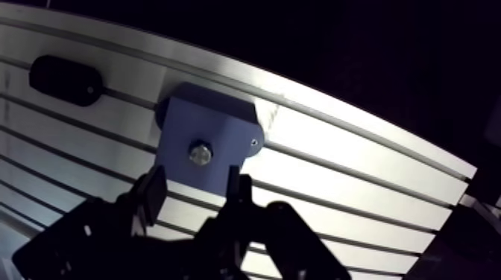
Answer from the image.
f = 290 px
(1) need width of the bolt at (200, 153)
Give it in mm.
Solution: 18 millimetres
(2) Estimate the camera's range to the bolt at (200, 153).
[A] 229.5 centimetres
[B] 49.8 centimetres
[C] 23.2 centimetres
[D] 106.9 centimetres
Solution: C
